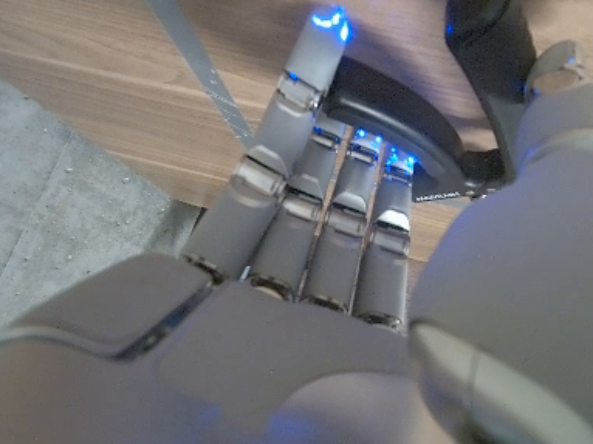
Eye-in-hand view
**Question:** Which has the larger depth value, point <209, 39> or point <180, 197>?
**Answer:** point <180, 197>

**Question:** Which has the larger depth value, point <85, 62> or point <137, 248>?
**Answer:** point <137, 248>

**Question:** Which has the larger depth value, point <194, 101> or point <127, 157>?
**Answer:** point <127, 157>

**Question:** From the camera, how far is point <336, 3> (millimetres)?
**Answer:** 144

